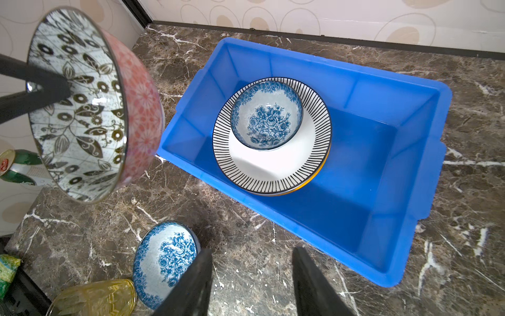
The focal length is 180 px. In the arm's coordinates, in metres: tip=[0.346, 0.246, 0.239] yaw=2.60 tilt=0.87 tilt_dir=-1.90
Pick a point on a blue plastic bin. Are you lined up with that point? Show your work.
Blue plastic bin: at (358, 208)
Going straight down, the gripper lands at: (283, 239)
Gap right in the picture: about 0.123 m
Gap up in the picture: about 0.042 m
Picture right, in the arm's axes = (cos(yaw), sin(yaw)) = (cos(2.60), sin(2.60)) = (-0.857, 0.516)
Picture up, in the arm's axes = (-sin(yaw), cos(yaw)) = (-0.516, -0.857)
Move = gap right * picture right + gap up * picture up = 0.123 * (-0.857, 0.516) + 0.042 * (-0.516, -0.857) = (-0.127, 0.027) m
Goal = tip + move = (0.346, 0.246) + (-0.127, 0.027) = (0.219, 0.273) m
Length of the move = sqrt((-0.127)^2 + 0.027^2) = 0.130 m
Lined up (within 0.02 m)? 0.130 >= 0.02, so no
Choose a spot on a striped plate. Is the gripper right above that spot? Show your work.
Striped plate: at (276, 171)
Going straight down, the gripper lands at: (283, 239)
Gap right in the picture: about -0.001 m
Gap up in the picture: about 0.099 m
Picture right, in the arm's axes = (cos(yaw), sin(yaw)) = (cos(2.60), sin(2.60)) = (-0.857, 0.516)
Picture up, in the arm's axes = (-sin(yaw), cos(yaw)) = (-0.516, -0.857)
Move = gap right * picture right + gap up * picture up = -0.001 * (-0.857, 0.516) + 0.099 * (-0.516, -0.857) = (-0.050, -0.085) m
Goal = tip + move = (0.346, 0.246) + (-0.050, -0.085) = (0.296, 0.161) m
Length of the move = sqrt((-0.050)^2 + (-0.085)^2) = 0.099 m
Lined up (within 0.02 m)? 0.099 >= 0.02, so no
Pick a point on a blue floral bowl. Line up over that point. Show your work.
Blue floral bowl: at (267, 111)
Going straight down, the gripper lands at: (283, 239)
Gap right in the picture: about -0.011 m
Gap up in the picture: about 0.206 m
Picture right, in the arm's axes = (cos(yaw), sin(yaw)) = (cos(2.60), sin(2.60)) = (-0.857, 0.516)
Picture up, in the arm's axes = (-sin(yaw), cos(yaw)) = (-0.516, -0.857)
Move = gap right * picture right + gap up * picture up = -0.011 * (-0.857, 0.516) + 0.206 * (-0.516, -0.857) = (-0.097, -0.182) m
Goal = tip + move = (0.346, 0.246) + (-0.097, -0.182) = (0.249, 0.064) m
Length of the move = sqrt((-0.097)^2 + (-0.182)^2) = 0.206 m
Already lined up (within 0.02 m)? 0.206 >= 0.02, so no
